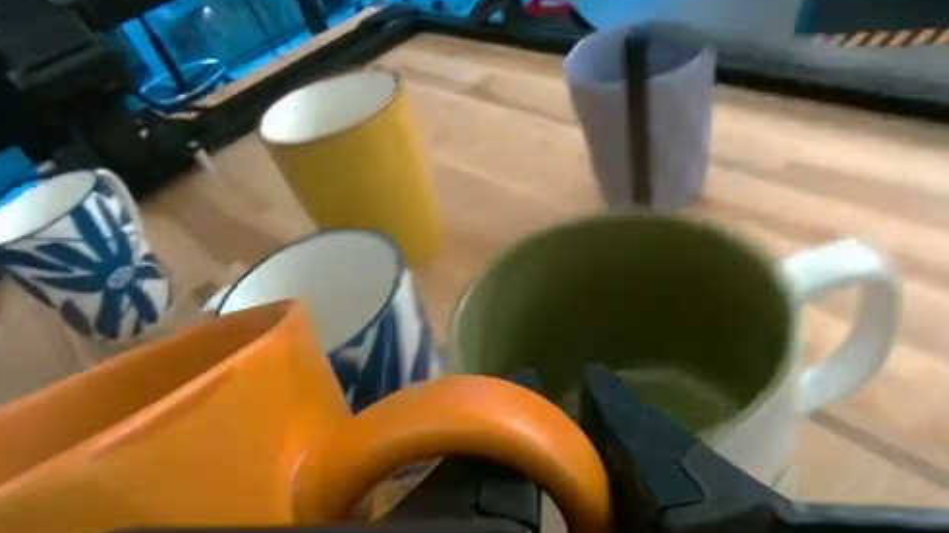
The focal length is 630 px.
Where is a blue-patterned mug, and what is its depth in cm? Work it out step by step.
Pixel: (62, 240)
Endpoints: (24, 189), (158, 323)
Size in pixels = √((158 − 24)² + (323 − 189)²) = 190 px
Physical size ≈ 12.7 cm
Distance from the camera = focal length × physical size / size in pixels = 630 × 12.7 / 190 = 42.1 cm
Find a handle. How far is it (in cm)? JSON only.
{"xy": [847, 261], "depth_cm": 17.8}
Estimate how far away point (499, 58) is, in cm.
66.7
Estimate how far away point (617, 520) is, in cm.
7.1
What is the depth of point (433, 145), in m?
0.563
